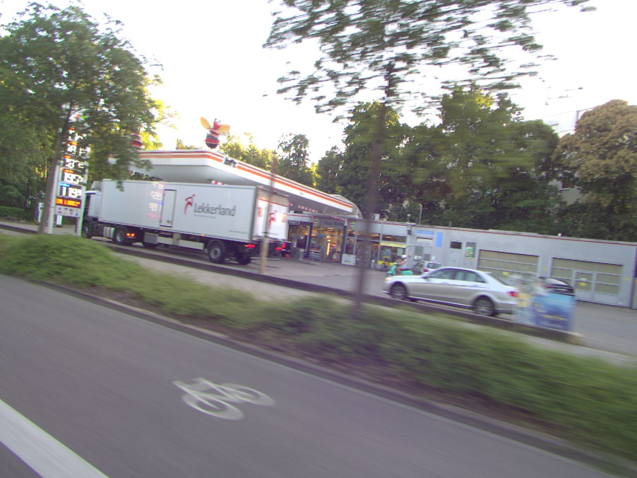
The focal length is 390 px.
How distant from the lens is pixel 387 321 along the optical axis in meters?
5.53

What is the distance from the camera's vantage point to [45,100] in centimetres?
975

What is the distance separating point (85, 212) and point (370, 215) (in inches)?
989

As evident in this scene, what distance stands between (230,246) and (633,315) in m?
21.7

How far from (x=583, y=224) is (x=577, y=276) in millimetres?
22204

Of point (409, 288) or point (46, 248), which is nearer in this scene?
point (46, 248)

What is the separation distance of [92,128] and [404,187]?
154 ft

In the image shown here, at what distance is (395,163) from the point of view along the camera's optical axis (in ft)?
24.8

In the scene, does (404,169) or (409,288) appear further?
(409,288)

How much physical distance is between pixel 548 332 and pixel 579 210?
40.9 metres

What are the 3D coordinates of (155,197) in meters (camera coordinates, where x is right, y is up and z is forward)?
(-8.99, 2.19, 21.54)

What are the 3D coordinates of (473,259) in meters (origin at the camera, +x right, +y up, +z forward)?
(12.01, -1.53, 30.66)

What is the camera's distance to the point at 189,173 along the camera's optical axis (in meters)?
21.5

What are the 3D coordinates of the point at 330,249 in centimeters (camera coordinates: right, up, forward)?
(109, -97, 3715)

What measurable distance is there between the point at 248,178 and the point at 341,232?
2264cm

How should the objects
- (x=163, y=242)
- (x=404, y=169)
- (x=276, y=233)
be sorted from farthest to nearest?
(x=163, y=242)
(x=276, y=233)
(x=404, y=169)

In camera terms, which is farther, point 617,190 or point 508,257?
point 617,190

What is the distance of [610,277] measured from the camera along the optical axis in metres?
26.4

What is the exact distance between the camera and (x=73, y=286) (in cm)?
826

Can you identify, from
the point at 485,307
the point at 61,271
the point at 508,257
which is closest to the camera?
the point at 61,271

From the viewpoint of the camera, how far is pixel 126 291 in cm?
802

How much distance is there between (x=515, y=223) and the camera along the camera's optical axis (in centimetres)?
4603

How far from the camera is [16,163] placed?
15.6 metres
